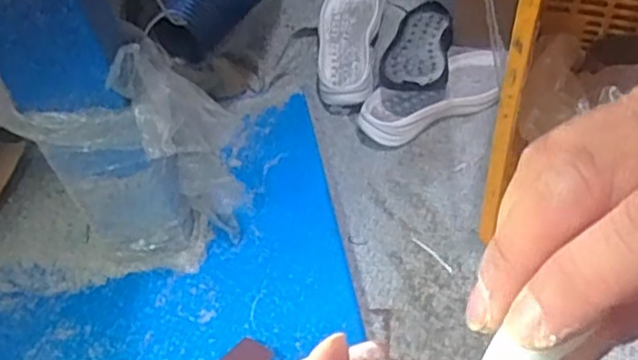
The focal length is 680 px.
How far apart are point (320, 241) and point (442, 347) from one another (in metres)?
0.213

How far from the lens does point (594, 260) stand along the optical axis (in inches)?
5.89

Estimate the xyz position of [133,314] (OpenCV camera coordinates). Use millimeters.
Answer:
(-236, 171, 870)

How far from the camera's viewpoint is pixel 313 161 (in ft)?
3.350

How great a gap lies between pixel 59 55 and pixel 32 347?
1.311 ft

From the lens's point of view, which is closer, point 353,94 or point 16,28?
point 16,28

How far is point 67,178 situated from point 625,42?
0.812 meters

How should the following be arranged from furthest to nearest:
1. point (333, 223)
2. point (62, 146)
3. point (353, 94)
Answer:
1. point (353, 94)
2. point (333, 223)
3. point (62, 146)

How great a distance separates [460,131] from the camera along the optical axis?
106.2cm

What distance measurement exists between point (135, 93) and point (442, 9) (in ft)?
2.268

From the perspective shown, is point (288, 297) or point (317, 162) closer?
point (288, 297)

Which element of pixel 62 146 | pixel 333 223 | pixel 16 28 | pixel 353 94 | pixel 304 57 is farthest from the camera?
pixel 304 57

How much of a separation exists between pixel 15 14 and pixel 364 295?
53.3cm

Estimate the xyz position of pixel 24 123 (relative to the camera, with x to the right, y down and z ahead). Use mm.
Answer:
(-295, -56, 686)

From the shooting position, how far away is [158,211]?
0.847 meters

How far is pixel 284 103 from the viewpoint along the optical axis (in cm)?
106.8

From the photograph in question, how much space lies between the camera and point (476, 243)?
0.940m

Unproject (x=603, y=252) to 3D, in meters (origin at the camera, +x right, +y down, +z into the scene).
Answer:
(0.063, 0.016, 0.148)

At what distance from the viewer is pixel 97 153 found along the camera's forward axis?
0.741 meters

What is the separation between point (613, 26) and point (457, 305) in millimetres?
525

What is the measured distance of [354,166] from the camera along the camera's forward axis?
104.3 centimetres

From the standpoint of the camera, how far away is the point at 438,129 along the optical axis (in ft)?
3.502
